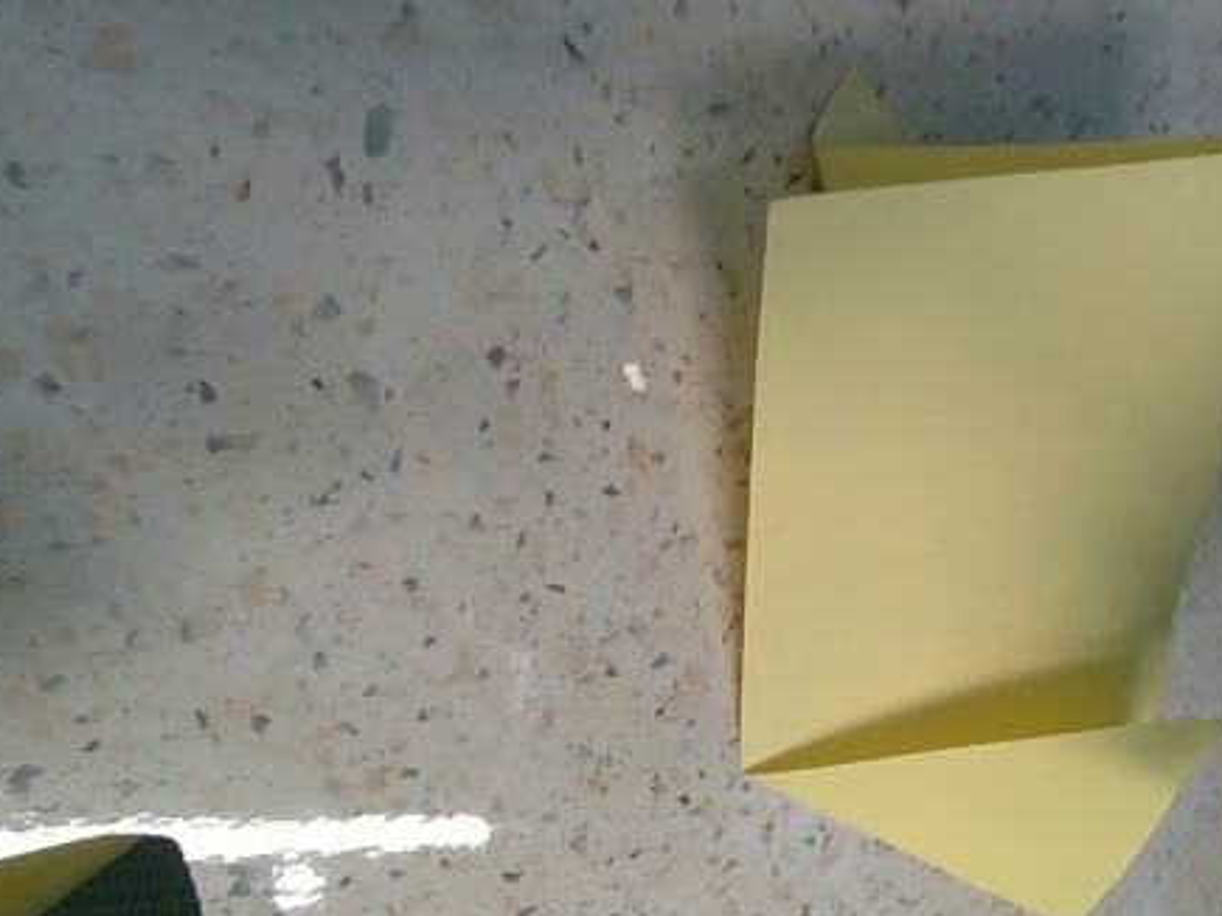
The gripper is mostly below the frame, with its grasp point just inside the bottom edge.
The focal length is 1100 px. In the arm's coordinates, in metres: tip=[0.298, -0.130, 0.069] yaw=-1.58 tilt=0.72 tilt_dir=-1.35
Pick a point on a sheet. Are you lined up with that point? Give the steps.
Sheet: pixel (995, 481)
Going straight down, the gripper lands at: (406, 649)
Error right in the image ~ 0.093 m
Error up in the image ~ 0.008 m
Image right, in the arm's axes = (cos(yaw), sin(yaw)) = (cos(-1.58), sin(-1.58)) = (-0.009, -1.000)
Image up, in the arm's axes = (-sin(yaw), cos(yaw)) = (1.000, -0.009)
Move = error right * image right + error up * image up = 0.093 * (-0.009, -1.000) + 0.008 * (1.000, -0.009) = (0.007, -0.093) m
Goal = tip + move = (0.298, -0.130) + (0.007, -0.093) = (0.305, -0.223) m
Distance to move = sqrt(0.007**2 + (-0.093)**2) = 0.093 m
Lined up (within 0.02 m)? 0.093 >= 0.02, so no
